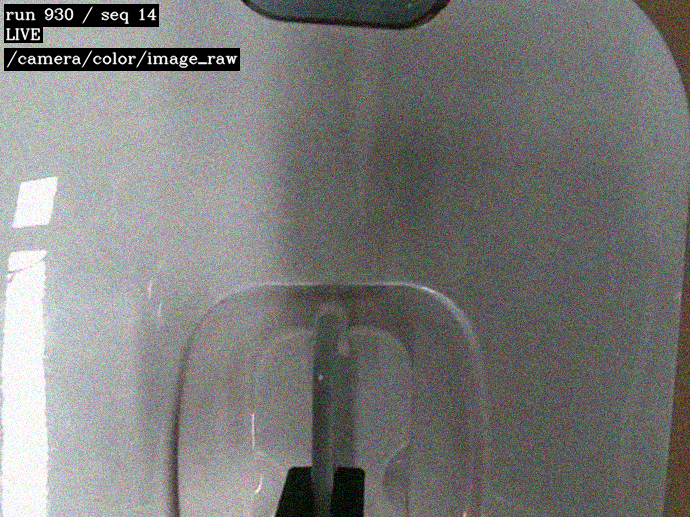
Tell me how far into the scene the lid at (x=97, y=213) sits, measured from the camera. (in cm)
17.4 cm
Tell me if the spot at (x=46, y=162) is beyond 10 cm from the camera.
yes
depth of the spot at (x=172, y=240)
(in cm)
17.8 cm
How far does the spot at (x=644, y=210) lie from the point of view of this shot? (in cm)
19.6 cm
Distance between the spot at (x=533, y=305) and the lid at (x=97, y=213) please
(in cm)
13.8 cm
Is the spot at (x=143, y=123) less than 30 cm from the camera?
yes
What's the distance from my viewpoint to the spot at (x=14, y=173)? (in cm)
17.0 cm
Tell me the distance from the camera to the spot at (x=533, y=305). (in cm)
19.4 cm
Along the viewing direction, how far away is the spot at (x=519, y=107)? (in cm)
18.6 cm
